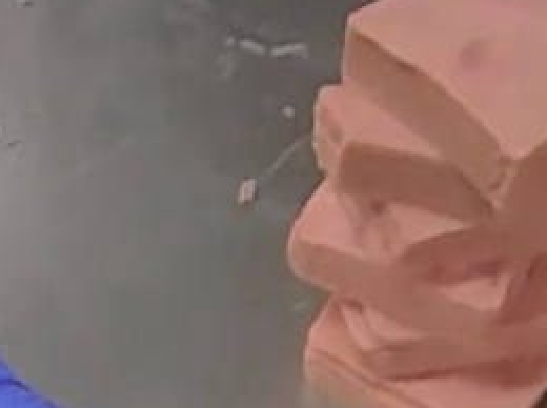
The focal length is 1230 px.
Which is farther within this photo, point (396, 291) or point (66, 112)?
point (66, 112)

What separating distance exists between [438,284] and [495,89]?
3.48 inches

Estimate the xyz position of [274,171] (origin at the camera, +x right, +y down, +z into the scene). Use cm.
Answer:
(0.0, -1.7, 63.9)

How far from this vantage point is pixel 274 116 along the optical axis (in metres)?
0.677

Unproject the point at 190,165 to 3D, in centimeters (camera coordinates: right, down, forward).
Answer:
(-4.4, -2.0, 64.4)

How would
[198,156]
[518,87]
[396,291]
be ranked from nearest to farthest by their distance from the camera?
1. [518,87]
2. [396,291]
3. [198,156]

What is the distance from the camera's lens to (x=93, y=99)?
671 millimetres

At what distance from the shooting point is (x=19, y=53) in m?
0.705

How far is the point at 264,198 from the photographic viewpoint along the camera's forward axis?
629 mm

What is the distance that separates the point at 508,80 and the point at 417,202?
0.061 metres

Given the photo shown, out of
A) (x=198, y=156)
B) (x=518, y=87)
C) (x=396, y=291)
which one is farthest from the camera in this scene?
(x=198, y=156)

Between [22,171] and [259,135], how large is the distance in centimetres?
12.8

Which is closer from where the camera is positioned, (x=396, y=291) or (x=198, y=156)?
(x=396, y=291)

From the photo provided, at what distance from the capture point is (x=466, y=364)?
51.9 centimetres

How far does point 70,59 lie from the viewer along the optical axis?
27.33 inches

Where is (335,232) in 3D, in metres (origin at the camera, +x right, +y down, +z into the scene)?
(0.025, 0.012, 0.509)

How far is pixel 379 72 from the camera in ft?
1.511

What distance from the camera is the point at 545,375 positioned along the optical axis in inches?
20.89

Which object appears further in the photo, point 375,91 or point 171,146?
point 171,146

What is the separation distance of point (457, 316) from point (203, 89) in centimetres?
24.9

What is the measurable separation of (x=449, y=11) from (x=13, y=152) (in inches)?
10.93

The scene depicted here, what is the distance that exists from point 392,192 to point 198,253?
0.571ft

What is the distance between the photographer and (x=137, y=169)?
2.108ft
